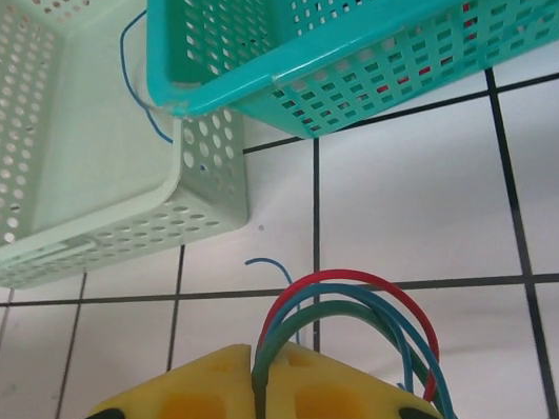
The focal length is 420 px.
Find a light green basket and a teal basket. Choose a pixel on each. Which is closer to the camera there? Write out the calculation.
Light green basket: at (62, 183), depth ≈ 39.4 cm
Teal basket: at (307, 43), depth ≈ 15.2 cm
Compare the depths: 15.2 < 39.4
Answer: teal basket
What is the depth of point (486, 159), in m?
0.207
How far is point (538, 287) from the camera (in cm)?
17.8
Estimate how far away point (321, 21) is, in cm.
29.4
